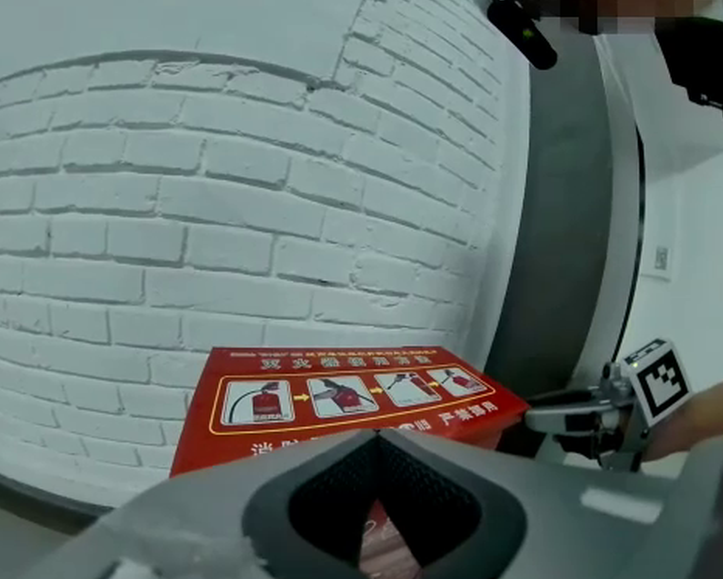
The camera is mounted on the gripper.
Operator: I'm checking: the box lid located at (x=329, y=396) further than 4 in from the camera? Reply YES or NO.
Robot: YES
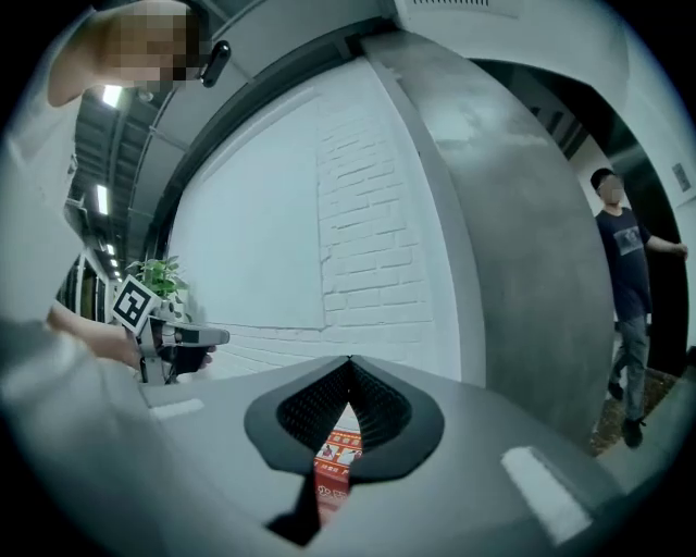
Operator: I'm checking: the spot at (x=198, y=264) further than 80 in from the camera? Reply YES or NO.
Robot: NO
